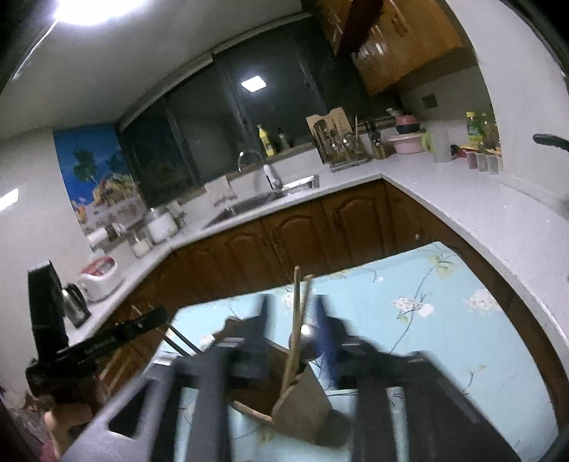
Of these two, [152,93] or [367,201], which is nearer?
[367,201]

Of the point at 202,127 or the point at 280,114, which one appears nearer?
the point at 280,114

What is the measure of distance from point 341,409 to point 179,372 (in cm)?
27.3

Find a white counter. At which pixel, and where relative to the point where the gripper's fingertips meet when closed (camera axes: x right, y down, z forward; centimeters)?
(472, 213), offset (45.7, -11.2, 27.0)

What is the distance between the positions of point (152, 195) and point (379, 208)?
2.189m

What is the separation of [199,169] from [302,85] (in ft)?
3.915

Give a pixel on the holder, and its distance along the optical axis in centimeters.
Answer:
[302,402], 17.4 centimeters

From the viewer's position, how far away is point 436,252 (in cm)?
42.4

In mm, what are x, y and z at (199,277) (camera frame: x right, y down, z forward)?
(-650, 240, 1489)

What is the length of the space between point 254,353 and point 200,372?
0.021 meters

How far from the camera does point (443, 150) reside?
794mm

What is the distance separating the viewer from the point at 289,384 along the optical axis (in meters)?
0.172

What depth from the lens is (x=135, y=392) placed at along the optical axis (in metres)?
0.047

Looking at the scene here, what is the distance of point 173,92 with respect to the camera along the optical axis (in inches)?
60.71

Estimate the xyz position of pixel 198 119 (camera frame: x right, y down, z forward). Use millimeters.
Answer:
(-838, -1156, 1666)

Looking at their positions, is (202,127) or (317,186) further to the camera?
(202,127)

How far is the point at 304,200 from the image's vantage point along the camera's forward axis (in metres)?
1.146

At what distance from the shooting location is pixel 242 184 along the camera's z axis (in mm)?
1727

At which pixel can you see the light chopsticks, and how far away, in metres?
(296, 320), 0.162 metres

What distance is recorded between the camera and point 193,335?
1.634 ft
